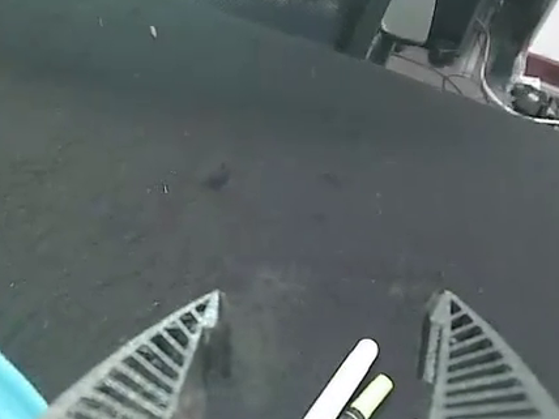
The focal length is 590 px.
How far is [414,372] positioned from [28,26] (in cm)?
36.1

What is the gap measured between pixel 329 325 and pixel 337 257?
0.146ft

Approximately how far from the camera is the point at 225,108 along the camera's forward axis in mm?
410

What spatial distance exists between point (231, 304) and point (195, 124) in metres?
0.137

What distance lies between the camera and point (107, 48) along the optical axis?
0.433m

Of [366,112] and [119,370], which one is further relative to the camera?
[366,112]

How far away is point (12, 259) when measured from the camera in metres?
0.325

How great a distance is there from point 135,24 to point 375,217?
240mm

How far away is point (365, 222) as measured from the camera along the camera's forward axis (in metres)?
0.366

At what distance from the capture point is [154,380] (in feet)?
0.332

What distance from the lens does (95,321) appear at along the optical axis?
1.014ft

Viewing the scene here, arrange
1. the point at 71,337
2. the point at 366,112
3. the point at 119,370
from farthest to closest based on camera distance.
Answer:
the point at 366,112
the point at 71,337
the point at 119,370

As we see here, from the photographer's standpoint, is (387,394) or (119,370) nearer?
(119,370)

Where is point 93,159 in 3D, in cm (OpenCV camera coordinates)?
(-11.7, -3.1, 37.1)

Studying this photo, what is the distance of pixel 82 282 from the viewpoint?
32.1cm

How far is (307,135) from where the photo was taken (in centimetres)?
40.4

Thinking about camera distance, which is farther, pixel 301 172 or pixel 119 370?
pixel 301 172

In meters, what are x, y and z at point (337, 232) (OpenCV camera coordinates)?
(0.036, 0.014, 0.359)

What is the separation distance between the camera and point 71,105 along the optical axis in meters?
0.396

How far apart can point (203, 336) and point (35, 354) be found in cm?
21.4

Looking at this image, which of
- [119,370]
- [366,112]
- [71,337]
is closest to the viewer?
[119,370]

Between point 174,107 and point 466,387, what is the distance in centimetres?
34.2

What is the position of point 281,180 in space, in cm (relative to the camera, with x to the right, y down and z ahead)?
(0.1, -1.9, 37.8)
